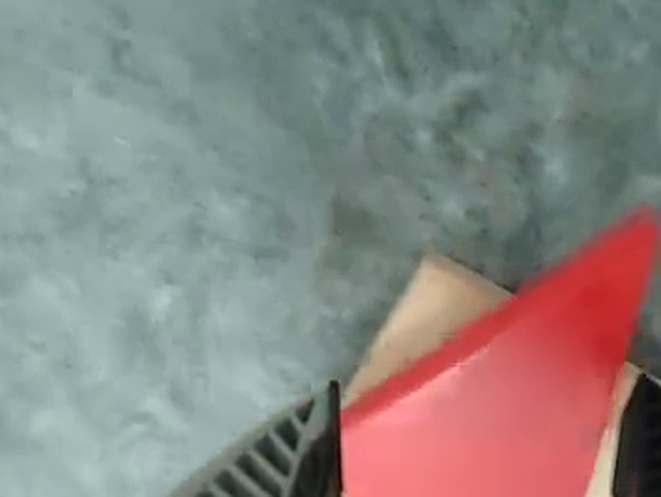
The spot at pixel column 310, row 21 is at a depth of 14cm.
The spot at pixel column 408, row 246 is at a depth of 15cm.
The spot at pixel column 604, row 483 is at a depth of 15cm.
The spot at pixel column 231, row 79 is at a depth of 14cm.
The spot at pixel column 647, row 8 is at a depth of 13cm.
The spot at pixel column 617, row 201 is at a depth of 14cm.
